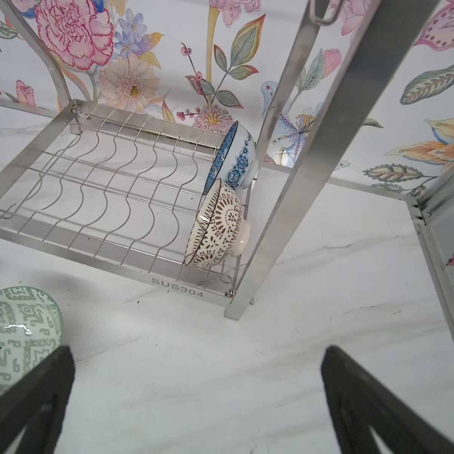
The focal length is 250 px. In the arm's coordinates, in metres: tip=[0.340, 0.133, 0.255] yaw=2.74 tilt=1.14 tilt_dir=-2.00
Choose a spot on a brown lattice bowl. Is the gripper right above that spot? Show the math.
Brown lattice bowl: pixel (217, 224)
Going straight down, the gripper lands at: (177, 408)
Error right in the picture ≈ 0.035 m
Error up in the picture ≈ 0.146 m
Picture right, in the arm's axes = (cos(yaw), sin(yaw)) = (cos(2.74), sin(2.74)) = (-0.920, 0.391)
Picture up, in the arm's axes = (-sin(yaw), cos(yaw)) = (-0.391, -0.920)
Move = error right · picture right + error up · picture up = 0.035 · (-0.920, 0.391) + 0.146 · (-0.391, -0.920) = (-0.089, -0.121) m
New position = tip + move = (0.340, 0.133) + (-0.089, -0.121) = (0.251, 0.012) m
Length of the move = √((-0.089)² + (-0.121)²) = 0.150 m
Lined up (within 0.02 m)? 0.150 ≥ 0.02, so no
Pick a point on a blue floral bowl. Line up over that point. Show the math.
Blue floral bowl: pixel (236, 161)
Going straight down, the gripper lands at: (177, 408)
Error right in the picture ≈ 0.068 m
Error up in the picture ≈ 0.254 m
Picture right, in the arm's axes = (cos(yaw), sin(yaw)) = (cos(2.74), sin(2.74)) = (-0.920, 0.391)
Picture up, in the arm's axes = (-sin(yaw), cos(yaw)) = (-0.391, -0.920)
Move = error right · picture right + error up · picture up = 0.068 · (-0.920, 0.391) + 0.254 · (-0.391, -0.920) = (-0.162, -0.207) m
New position = tip + move = (0.340, 0.133) + (-0.162, -0.207) = (0.178, -0.074) m
Length of the move = √((-0.162)² + (-0.207)²) = 0.263 m
Lined up to begin with (within 0.02 m)? 0.263 ≥ 0.02, so no
